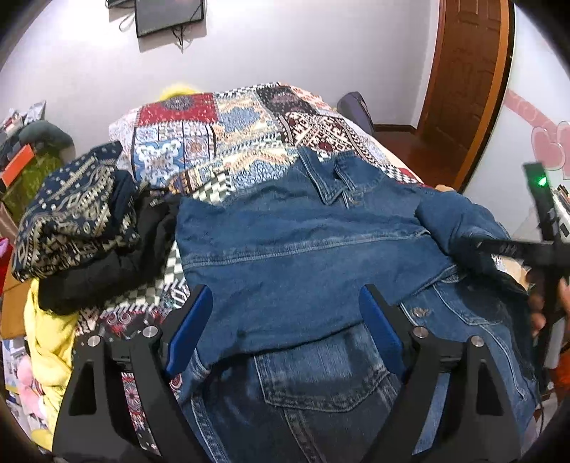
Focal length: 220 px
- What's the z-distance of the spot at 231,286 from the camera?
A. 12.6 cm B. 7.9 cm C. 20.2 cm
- C.
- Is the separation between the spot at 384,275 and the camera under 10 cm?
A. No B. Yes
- A.
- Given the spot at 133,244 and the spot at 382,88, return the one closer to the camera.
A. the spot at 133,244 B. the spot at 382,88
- A.
